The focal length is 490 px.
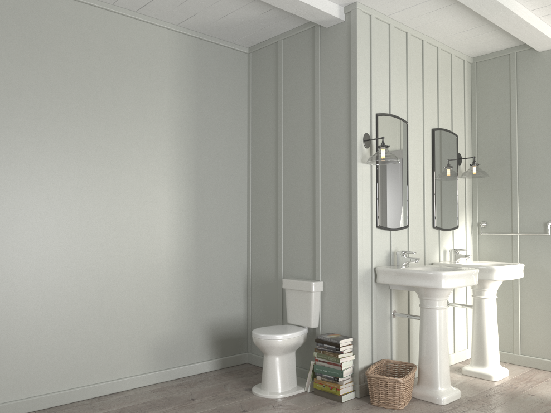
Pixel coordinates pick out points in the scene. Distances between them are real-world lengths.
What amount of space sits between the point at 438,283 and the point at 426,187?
3.71ft

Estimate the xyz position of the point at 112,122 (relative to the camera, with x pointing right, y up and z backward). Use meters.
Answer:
(-1.17, 0.60, -3.48)

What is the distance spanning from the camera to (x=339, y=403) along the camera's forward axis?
332 centimetres

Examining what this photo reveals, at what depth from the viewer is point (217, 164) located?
163 inches

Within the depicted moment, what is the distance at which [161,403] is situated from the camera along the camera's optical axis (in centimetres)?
322

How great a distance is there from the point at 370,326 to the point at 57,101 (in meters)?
2.66

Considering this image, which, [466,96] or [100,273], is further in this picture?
[466,96]

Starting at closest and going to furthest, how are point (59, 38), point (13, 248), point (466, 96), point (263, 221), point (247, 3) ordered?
point (13, 248) < point (59, 38) < point (247, 3) < point (263, 221) < point (466, 96)

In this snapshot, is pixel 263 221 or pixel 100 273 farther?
pixel 263 221

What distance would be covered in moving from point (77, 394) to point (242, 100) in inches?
106

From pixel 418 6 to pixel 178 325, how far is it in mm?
2975

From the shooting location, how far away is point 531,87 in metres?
4.43

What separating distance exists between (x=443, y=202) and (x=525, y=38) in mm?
1424

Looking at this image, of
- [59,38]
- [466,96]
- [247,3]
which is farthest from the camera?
[466,96]

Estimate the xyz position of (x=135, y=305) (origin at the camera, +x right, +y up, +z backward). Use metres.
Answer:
(-1.03, -0.73, -3.55)

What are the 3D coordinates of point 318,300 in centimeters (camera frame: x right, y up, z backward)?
(31, -70, -367)

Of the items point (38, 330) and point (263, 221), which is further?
point (263, 221)

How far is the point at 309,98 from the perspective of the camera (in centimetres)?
387

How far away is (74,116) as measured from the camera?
3.28m

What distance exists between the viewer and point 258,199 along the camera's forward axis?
4.26 m

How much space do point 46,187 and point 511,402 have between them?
3.43 meters

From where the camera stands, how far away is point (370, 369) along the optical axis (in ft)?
11.1

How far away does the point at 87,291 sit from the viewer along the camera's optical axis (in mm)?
3297
